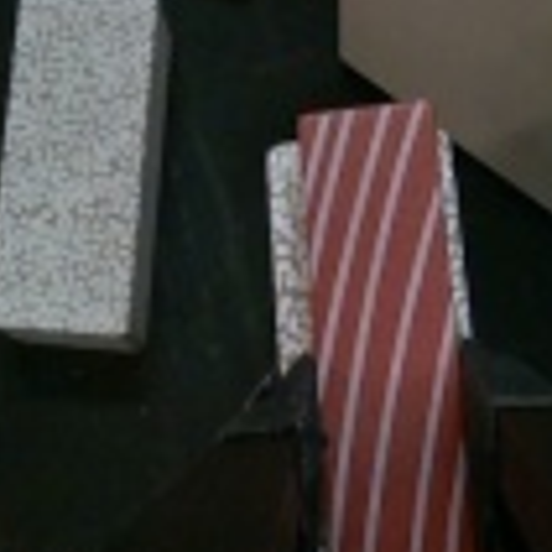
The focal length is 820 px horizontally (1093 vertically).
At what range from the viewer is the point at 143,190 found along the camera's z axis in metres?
0.19

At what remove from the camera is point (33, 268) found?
0.610 ft

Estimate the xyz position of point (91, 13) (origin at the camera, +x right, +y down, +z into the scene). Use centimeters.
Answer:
(-4.3, -4.6, 19.8)

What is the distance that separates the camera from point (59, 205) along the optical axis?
189mm

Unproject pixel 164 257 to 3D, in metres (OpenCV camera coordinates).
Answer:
(-0.027, -0.003, 0.201)

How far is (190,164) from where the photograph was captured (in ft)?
0.68

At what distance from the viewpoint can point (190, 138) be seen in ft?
0.68

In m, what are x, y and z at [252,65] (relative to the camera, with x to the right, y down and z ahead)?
(-0.006, -0.040, 0.211)

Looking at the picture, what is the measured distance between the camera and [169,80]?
0.21 meters

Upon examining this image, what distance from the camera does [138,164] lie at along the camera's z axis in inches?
7.51

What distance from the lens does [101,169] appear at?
0.19 metres

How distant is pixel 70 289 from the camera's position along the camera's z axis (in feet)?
0.61
